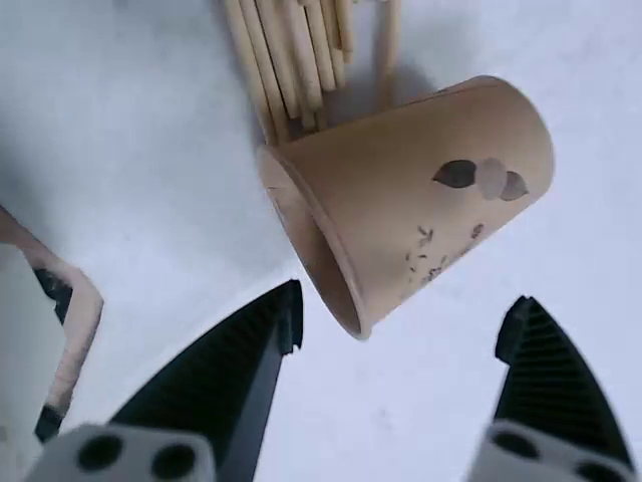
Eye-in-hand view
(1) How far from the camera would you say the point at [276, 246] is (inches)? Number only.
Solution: 8.0
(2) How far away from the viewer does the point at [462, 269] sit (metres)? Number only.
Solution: 0.248
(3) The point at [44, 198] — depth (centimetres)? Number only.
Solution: 16.5
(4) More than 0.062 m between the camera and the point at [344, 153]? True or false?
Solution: True.
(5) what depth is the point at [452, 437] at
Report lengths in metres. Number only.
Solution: 0.299
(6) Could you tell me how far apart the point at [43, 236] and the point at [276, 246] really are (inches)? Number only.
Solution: 3.5
